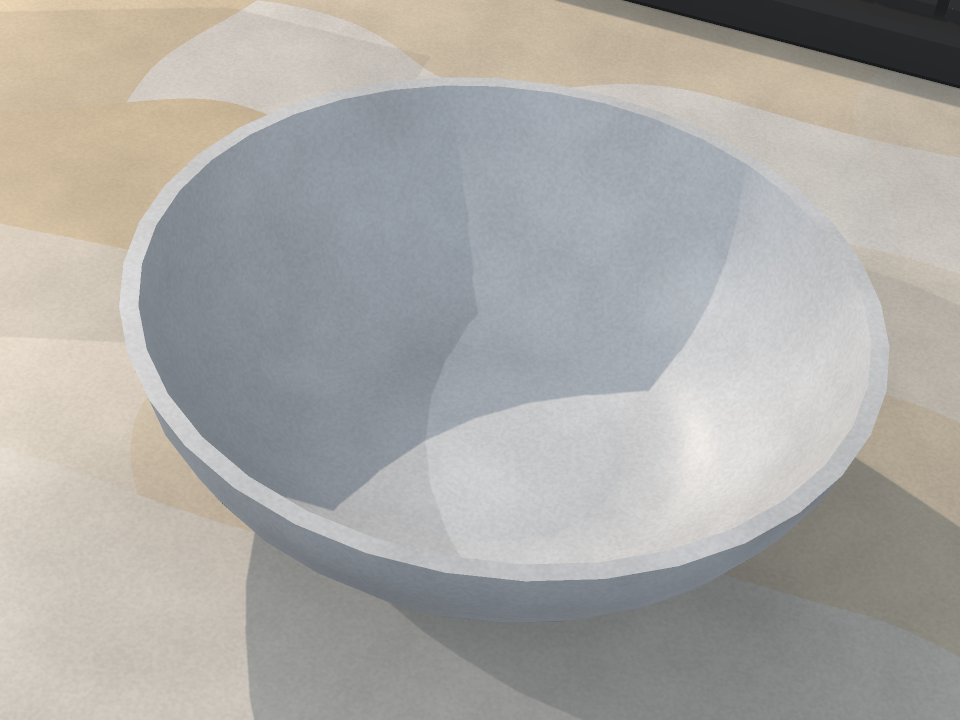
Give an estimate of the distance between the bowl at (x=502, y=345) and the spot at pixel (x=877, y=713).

~10 centimeters

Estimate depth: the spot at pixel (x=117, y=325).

~30 centimeters

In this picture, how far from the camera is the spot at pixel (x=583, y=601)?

~22 centimeters

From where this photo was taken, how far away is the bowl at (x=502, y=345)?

~30 centimeters

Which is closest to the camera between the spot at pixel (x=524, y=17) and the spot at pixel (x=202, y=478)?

the spot at pixel (x=202, y=478)

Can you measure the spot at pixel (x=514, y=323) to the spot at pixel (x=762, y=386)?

~5 centimeters

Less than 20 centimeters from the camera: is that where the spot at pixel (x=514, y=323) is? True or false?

false

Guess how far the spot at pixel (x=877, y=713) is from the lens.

~25 centimeters

